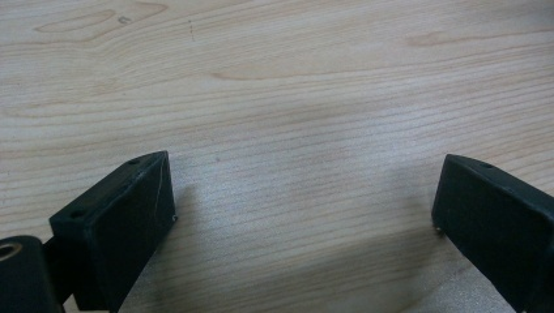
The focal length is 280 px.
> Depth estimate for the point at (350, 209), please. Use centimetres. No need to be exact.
Approximately 10 cm.
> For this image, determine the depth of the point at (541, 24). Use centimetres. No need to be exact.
Close to 14 cm.
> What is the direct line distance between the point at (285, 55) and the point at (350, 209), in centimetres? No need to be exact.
I get 7 cm.
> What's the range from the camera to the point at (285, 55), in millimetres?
129 mm or so.
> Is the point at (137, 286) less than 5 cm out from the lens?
No
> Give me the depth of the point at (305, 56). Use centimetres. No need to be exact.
The depth is 13 cm.
